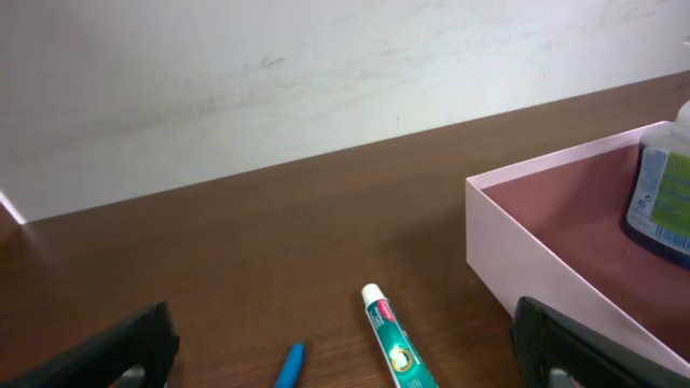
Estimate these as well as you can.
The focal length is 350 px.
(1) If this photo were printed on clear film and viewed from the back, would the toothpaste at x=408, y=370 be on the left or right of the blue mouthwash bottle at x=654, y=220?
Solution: right
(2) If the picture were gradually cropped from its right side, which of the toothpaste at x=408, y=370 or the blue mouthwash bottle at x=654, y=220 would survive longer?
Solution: the toothpaste
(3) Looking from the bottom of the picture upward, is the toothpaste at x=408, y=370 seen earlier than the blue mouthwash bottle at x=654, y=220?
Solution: yes
